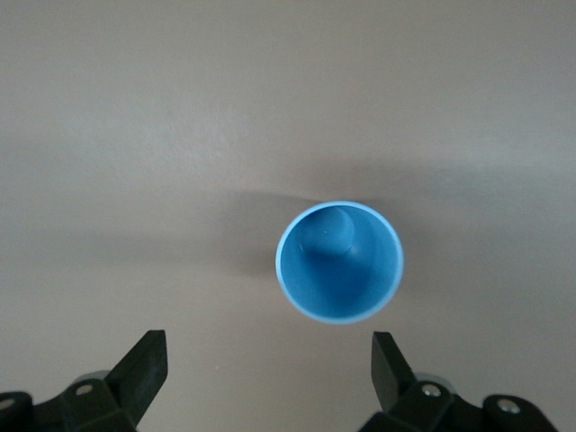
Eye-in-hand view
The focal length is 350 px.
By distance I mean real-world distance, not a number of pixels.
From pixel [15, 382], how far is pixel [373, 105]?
About 17.8 inches
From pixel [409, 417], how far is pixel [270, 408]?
About 12.4 inches
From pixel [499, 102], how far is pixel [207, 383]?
About 15.4 inches
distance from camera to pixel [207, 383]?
About 14.1 inches
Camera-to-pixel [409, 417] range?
About 3.5 inches
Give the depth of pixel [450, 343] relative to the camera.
About 13.8 inches
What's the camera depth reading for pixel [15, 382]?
About 14.1 inches
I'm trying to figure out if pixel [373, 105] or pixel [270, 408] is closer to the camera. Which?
Pixel [373, 105]
